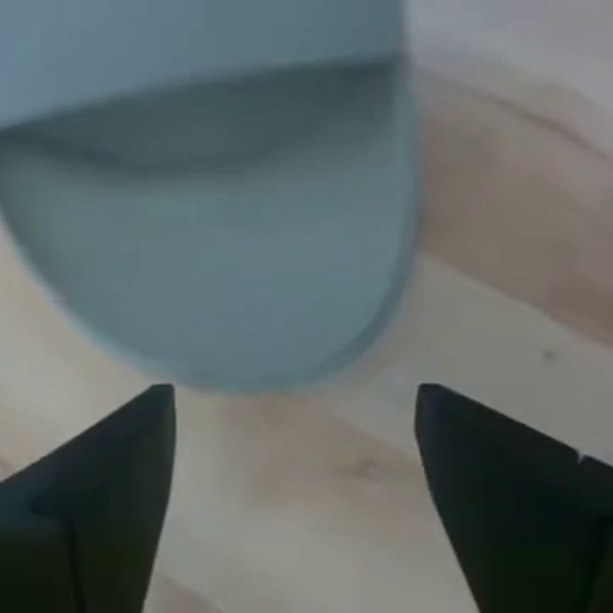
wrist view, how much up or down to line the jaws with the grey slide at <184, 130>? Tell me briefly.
Jog 5.0 cm up.
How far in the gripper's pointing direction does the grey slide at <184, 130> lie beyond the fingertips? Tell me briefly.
Still 3.0 cm.
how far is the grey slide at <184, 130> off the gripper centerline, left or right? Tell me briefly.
2.4 cm left to line up with the grey slide at <184, 130>.
